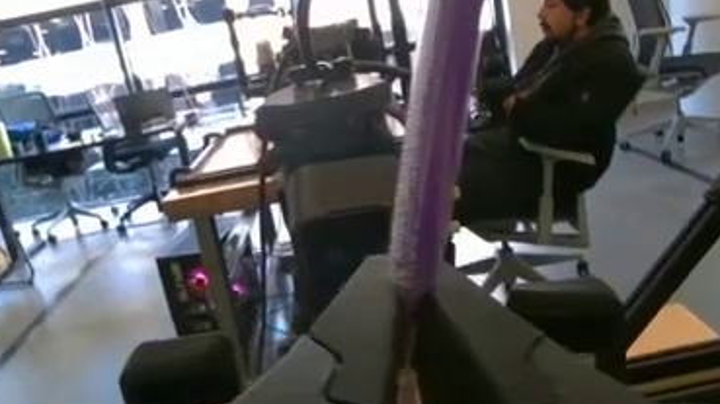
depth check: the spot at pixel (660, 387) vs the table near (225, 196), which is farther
table near (225, 196)
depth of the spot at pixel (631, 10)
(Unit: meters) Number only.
4.091
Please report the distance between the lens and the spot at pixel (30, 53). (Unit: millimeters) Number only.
4506
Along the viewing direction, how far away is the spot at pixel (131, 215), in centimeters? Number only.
477.1
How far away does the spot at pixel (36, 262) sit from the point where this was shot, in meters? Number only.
4.677
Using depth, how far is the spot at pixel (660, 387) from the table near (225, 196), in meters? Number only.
1.465
